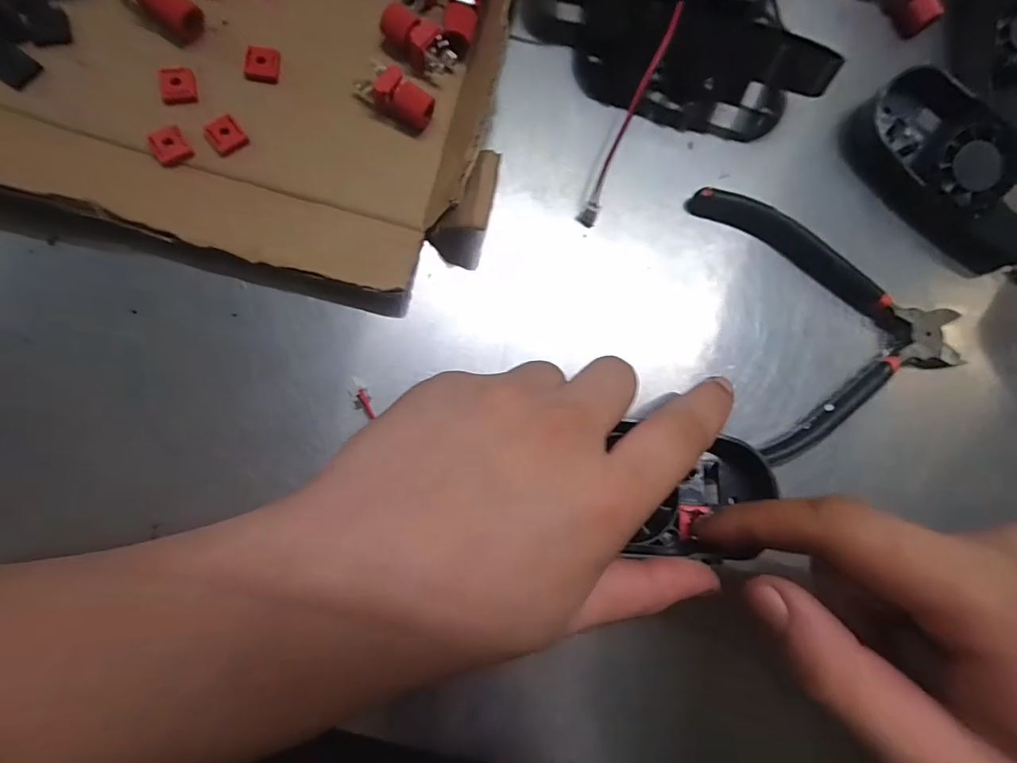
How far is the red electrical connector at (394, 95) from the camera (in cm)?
20.6
